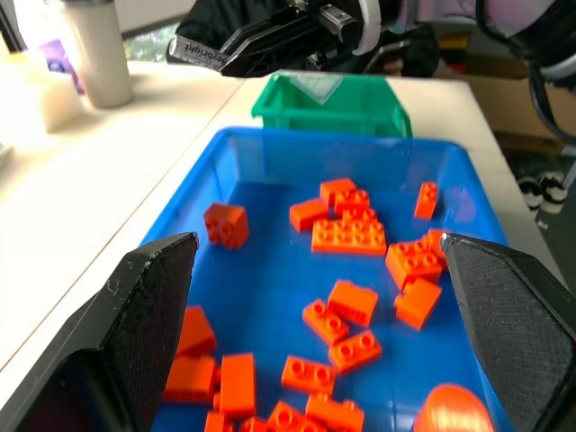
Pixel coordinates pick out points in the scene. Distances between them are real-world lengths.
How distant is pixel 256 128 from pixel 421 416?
0.277m

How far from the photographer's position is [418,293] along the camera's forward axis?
0.796 ft

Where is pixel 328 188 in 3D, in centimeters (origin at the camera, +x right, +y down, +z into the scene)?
(3.9, -2.9, 33.7)

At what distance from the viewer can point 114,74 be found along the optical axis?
53.6cm

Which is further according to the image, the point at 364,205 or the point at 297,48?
the point at 364,205

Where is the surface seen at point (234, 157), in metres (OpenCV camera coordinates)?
(-0.054, -0.063, 0.360)

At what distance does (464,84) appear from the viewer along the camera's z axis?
633 millimetres

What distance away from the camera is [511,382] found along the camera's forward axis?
2.69 inches

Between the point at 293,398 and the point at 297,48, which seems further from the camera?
the point at 297,48

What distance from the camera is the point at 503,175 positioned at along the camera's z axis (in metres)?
0.392

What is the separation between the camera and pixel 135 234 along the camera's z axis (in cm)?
31.7

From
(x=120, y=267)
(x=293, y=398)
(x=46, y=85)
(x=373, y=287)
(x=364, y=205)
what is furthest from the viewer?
(x=46, y=85)

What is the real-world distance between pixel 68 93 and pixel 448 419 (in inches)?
23.24

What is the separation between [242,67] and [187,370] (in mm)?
192

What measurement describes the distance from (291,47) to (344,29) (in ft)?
0.116

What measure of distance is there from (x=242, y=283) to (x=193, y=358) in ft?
0.221

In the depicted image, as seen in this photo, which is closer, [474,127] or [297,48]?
[297,48]

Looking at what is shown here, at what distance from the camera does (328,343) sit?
22.7cm

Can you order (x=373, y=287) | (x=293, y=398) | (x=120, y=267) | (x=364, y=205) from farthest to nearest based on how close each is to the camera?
(x=364, y=205)
(x=373, y=287)
(x=293, y=398)
(x=120, y=267)

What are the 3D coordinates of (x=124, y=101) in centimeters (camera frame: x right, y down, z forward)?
(-26.3, -19.1, 56.6)

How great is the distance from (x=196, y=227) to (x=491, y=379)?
236 millimetres

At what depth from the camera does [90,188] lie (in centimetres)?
38.2

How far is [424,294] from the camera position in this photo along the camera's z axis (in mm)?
242
